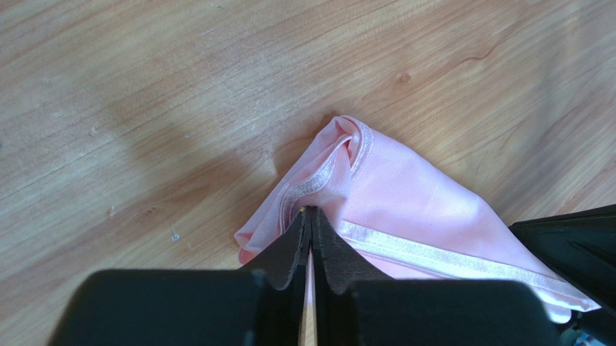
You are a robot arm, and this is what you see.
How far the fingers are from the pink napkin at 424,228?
0.08 meters
